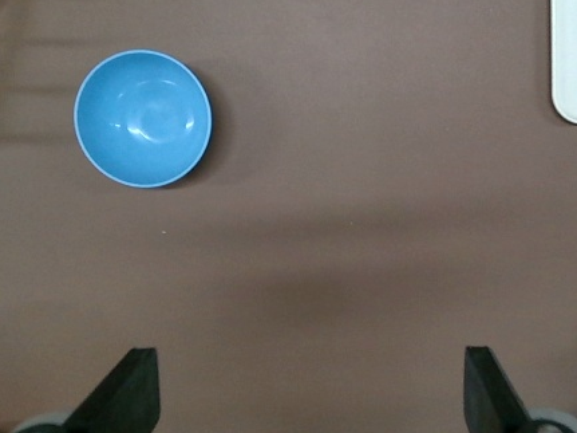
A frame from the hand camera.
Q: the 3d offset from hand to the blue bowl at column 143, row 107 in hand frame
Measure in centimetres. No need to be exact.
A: Left by 20 centimetres; up by 8 centimetres; forward by 39 centimetres.
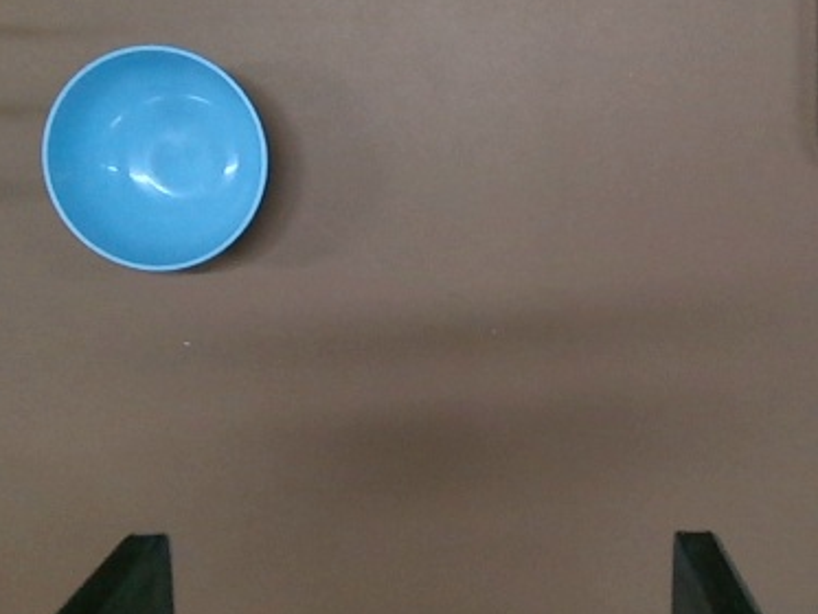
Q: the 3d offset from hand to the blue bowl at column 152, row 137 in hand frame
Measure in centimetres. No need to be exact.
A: Left by 20 centimetres; up by 9 centimetres; forward by 38 centimetres.
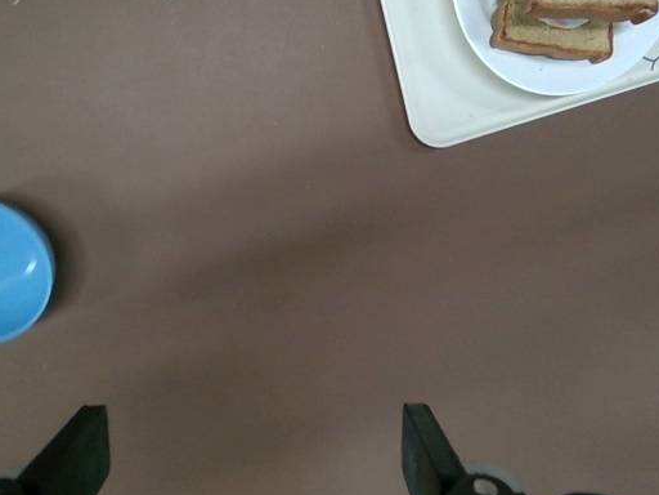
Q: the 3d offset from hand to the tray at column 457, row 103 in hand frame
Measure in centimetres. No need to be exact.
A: Right by 18 centimetres; up by 15 centimetres; forward by 34 centimetres.
